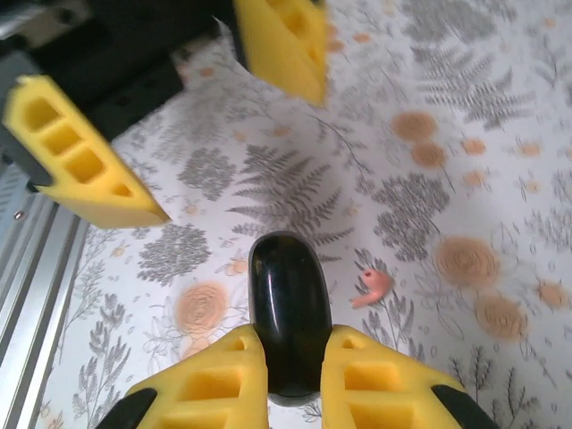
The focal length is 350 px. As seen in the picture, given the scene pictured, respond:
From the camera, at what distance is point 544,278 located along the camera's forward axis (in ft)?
0.753

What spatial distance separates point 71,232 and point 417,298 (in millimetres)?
311

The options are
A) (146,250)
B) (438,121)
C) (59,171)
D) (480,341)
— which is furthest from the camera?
(438,121)

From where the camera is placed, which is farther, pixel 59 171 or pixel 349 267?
pixel 349 267

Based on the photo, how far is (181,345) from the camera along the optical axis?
0.804 feet

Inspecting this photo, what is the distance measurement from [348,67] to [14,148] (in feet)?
1.200

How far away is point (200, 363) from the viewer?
0.238ft

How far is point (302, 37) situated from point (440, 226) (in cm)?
18.7

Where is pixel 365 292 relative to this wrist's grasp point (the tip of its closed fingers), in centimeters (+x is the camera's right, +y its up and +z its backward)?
(5.2, -1.9, -15.2)

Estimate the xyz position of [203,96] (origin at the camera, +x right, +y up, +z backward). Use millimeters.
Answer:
(-104, 143, -422)

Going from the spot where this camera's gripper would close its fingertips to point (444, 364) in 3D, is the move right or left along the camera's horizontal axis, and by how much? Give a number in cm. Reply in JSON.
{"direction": "right", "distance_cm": 9.4}

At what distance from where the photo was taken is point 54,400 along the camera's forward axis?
23.6 cm

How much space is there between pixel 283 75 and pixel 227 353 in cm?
11.1

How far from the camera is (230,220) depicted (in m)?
0.303

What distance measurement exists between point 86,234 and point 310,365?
31.1 cm

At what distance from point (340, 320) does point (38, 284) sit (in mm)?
260

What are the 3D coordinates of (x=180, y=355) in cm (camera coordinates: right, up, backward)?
(-7.5, -9.8, -24.1)

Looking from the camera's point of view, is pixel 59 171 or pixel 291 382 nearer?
pixel 291 382

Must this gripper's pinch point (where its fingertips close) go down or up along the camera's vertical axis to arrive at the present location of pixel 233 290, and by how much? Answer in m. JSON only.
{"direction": "down", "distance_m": 0.022}

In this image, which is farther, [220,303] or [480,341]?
[220,303]

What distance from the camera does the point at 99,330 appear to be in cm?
26.2

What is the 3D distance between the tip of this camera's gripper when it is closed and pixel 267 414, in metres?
0.031

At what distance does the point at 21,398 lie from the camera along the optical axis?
243 mm

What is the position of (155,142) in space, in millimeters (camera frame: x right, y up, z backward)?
(-148, 80, -386)

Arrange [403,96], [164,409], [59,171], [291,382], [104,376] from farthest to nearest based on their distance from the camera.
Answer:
[403,96]
[104,376]
[59,171]
[291,382]
[164,409]

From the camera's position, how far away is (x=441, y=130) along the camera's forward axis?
12.74 inches

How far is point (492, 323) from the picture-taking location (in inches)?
8.63
